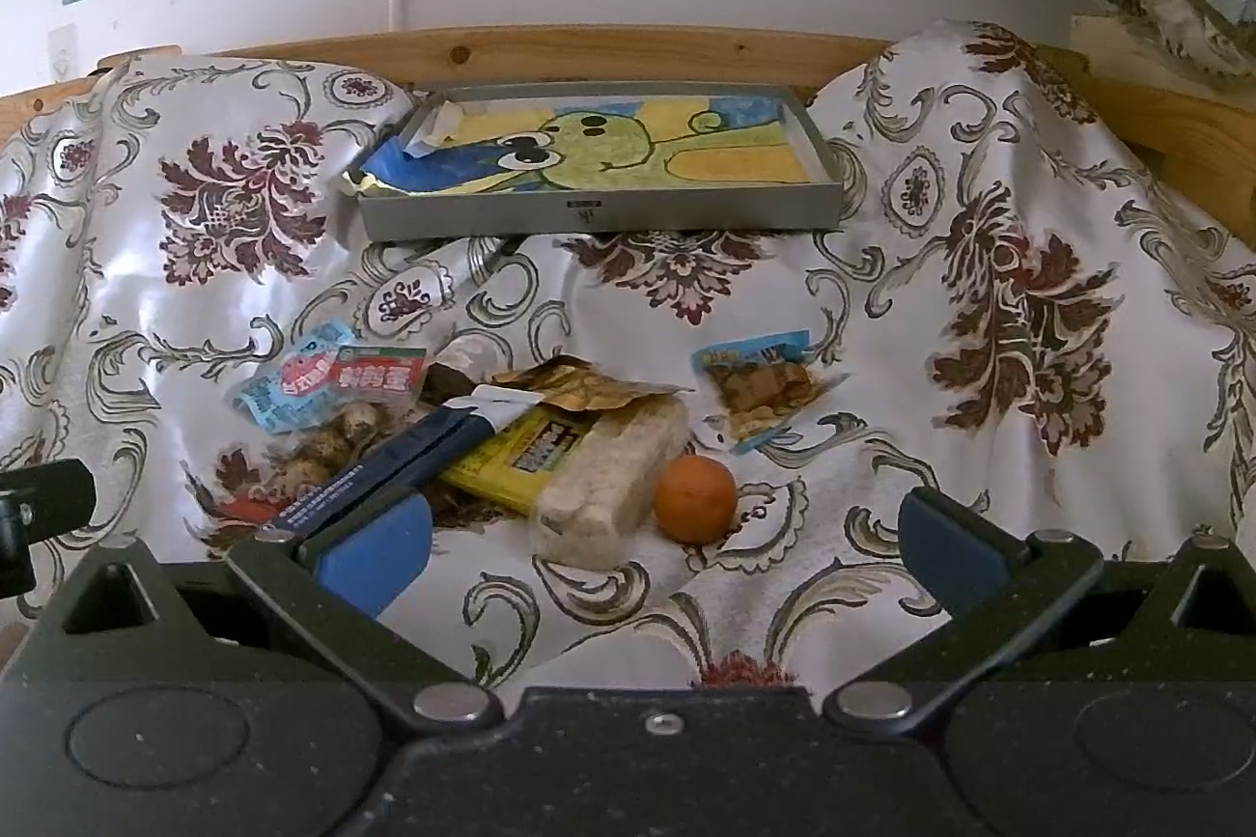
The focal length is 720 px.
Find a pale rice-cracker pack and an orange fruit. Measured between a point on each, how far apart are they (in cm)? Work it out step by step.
Pale rice-cracker pack: at (614, 476), depth ≈ 29.4 cm
Orange fruit: at (696, 497), depth ≈ 29.4 cm
Difference across the image ≈ 3.5 cm
Depth difference = 29.4 - 29.4 = 0.0 cm
Distance = sqrt(difference across the image^2 + depth difference^2) = sqrt(3.5^2 + 0.0^2) = 3.5 cm
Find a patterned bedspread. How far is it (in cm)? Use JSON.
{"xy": [995, 331], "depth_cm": 32.8}
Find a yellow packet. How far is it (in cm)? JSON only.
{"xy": [527, 452], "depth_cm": 33.9}
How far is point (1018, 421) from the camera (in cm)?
28.0
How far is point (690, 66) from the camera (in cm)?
69.2
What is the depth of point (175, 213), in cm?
44.1
